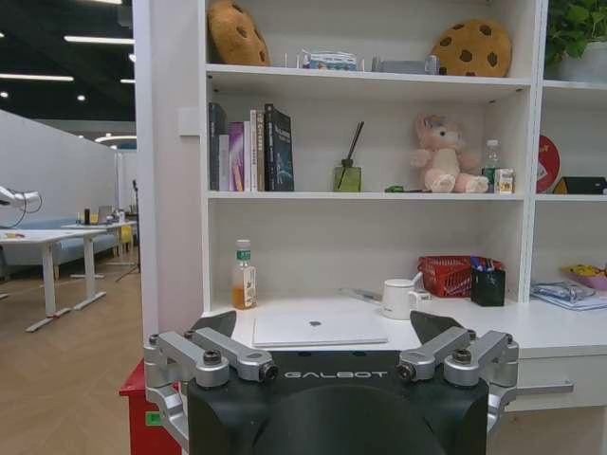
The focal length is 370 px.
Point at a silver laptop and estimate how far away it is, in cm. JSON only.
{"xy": [306, 329], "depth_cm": 90.9}
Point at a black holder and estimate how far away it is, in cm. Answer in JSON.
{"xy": [487, 293], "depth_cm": 113.5}
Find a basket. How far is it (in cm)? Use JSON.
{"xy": [448, 274], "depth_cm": 121.4}
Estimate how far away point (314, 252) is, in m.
1.34
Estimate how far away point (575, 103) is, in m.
1.32
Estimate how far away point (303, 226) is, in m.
1.32
